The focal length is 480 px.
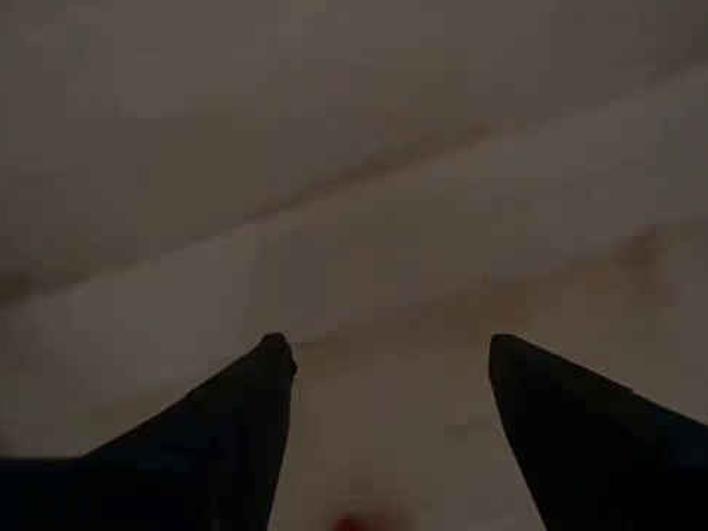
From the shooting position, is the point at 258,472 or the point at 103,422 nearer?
the point at 258,472

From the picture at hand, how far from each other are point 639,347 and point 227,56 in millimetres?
177

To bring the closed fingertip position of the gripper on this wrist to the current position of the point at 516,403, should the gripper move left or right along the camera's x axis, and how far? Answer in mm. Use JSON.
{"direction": "right", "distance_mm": 21}

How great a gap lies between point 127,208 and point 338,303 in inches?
3.28

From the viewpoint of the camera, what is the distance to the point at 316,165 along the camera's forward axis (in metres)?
0.166

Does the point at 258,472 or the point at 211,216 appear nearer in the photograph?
the point at 258,472

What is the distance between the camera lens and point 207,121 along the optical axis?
0.166 meters

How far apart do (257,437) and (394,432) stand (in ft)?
0.369

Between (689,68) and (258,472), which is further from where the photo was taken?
(689,68)

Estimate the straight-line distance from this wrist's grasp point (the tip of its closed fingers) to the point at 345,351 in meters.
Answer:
0.068

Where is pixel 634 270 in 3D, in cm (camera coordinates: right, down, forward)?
(9.8, 0.2, 16.6)

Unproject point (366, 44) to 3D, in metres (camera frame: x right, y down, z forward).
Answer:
(0.004, -0.074, 0.159)

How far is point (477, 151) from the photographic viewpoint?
16.3 centimetres

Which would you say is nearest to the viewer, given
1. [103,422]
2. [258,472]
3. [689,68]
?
[258,472]

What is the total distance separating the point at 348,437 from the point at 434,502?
4.2 cm

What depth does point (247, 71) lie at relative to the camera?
0.533 ft

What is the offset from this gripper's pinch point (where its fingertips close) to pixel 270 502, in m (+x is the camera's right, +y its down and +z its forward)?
(-0.025, 0.024, -0.022)

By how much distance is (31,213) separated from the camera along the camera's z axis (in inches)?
6.83

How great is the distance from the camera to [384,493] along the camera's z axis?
18.3 centimetres

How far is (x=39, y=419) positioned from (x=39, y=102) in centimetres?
12.1

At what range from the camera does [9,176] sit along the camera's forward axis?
172 mm

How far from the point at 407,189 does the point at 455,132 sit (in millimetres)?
25

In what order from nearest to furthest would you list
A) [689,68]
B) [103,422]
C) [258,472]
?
[258,472] → [689,68] → [103,422]

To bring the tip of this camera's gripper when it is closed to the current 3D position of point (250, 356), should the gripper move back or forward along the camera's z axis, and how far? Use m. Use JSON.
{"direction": "back", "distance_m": 0.021}

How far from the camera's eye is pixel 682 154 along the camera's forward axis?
0.523 feet

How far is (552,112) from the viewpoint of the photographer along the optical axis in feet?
0.524

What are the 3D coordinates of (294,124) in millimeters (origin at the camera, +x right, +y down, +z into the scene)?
(-21, -48, 164)
